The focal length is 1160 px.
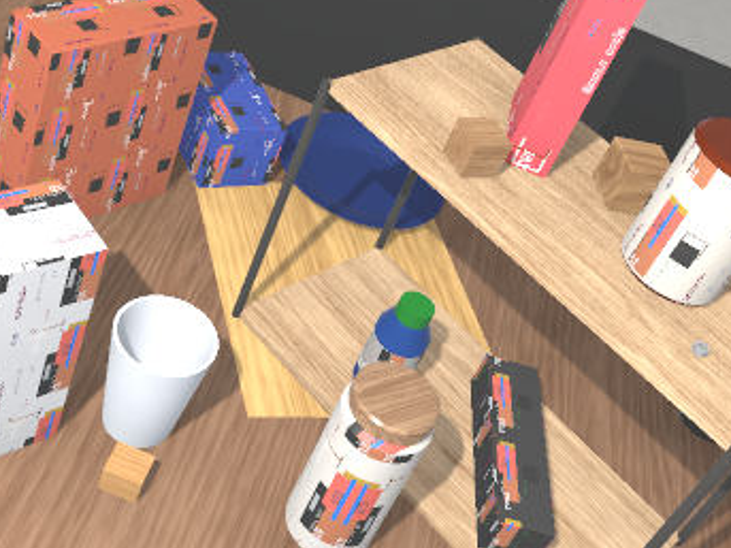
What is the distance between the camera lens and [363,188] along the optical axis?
1.187 metres

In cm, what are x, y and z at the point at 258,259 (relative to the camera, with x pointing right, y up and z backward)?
(-8.8, 1.2, -95.5)

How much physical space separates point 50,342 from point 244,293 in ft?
0.799

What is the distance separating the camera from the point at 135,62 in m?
0.920

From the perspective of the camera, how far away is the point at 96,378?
35.58 inches

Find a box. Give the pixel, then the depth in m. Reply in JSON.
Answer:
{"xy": [585, 37], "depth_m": 0.769}

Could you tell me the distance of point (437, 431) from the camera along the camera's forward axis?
97.7cm

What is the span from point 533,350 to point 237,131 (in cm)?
34.7

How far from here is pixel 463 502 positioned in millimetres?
933

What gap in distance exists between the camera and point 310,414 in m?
0.953

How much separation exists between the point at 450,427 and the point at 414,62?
30.7cm

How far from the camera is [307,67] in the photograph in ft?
4.903

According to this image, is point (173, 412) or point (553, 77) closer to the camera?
point (553, 77)

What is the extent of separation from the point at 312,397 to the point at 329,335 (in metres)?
0.068

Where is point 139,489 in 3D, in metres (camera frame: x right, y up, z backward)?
(-0.160, -0.151, -0.826)

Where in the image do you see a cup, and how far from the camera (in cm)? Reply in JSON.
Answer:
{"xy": [158, 346], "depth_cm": 87.9}

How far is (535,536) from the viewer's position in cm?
89.2

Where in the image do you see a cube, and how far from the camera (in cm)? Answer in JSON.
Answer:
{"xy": [629, 173], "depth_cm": 82.1}
